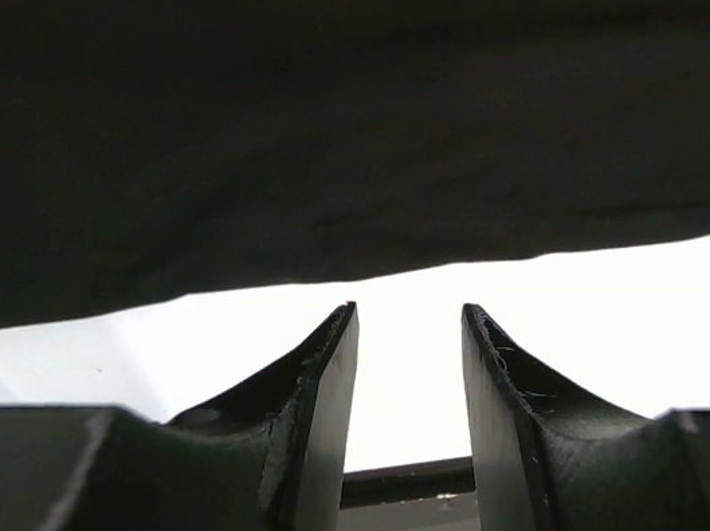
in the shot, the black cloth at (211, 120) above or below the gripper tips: above
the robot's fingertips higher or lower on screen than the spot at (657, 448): higher
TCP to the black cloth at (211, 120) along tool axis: 10.4 cm
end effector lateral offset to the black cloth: 8.4 cm left
